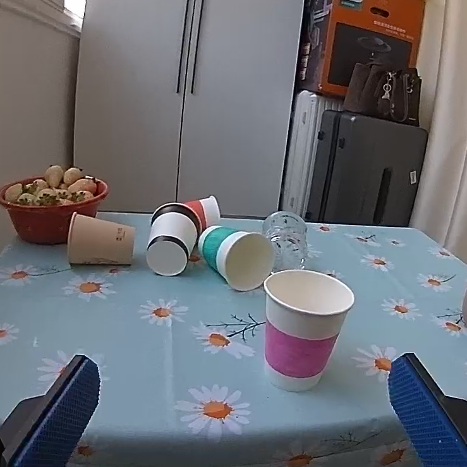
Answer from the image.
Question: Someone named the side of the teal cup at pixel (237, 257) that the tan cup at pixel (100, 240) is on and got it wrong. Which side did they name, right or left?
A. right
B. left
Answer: A

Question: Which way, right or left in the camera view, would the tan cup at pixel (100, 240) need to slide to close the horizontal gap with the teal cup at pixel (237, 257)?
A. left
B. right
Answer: B

